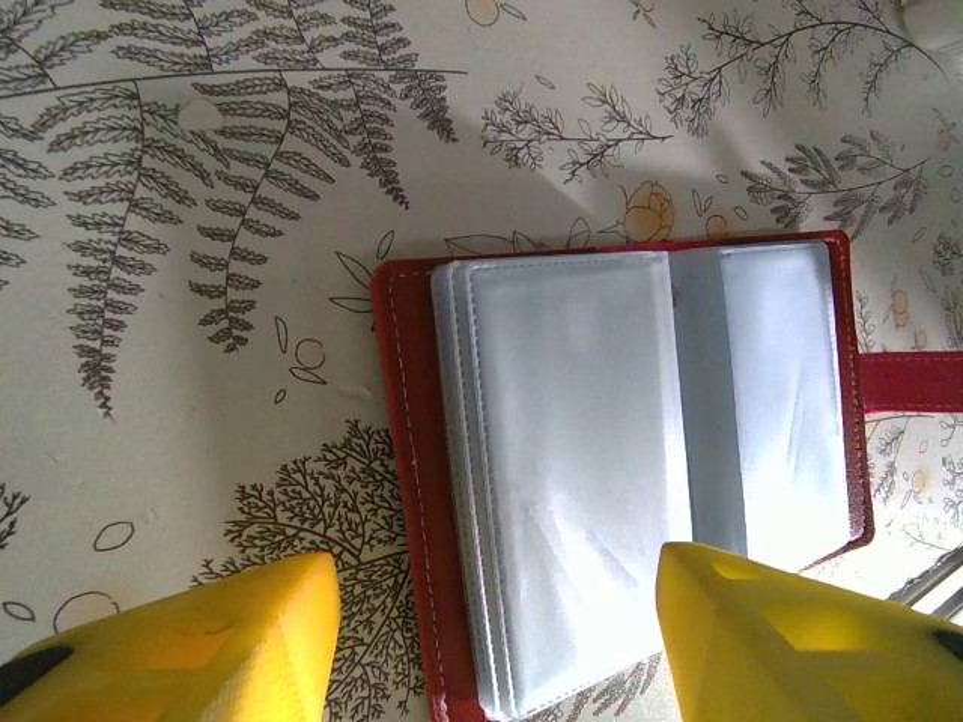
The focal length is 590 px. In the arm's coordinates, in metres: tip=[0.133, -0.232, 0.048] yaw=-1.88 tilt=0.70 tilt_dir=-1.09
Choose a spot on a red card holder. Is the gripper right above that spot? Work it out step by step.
Red card holder: pixel (914, 382)
Where the gripper would land: (426, 536)
Gap right in the image ≈ 0.167 m
Gap up in the image ≈ 0.027 m
Image right, in the arm's axes = (cos(yaw), sin(yaw)) = (cos(-1.88), sin(-1.88)) = (-0.304, -0.953)
Image up, in the arm's axes = (-sin(yaw), cos(yaw)) = (0.953, -0.304)
Move = gap right · image right + gap up · image up = 0.167 · (-0.304, -0.953) + 0.027 · (0.953, -0.304) = (-0.025, -0.167) m
Target = tip + move = (0.133, -0.232) + (-0.025, -0.167) = (0.108, -0.399) m
Length of the move = √((-0.025)² + (-0.167)²) = 0.169 m
Lined up (within 0.02 m)? 0.169 ≥ 0.02, so no
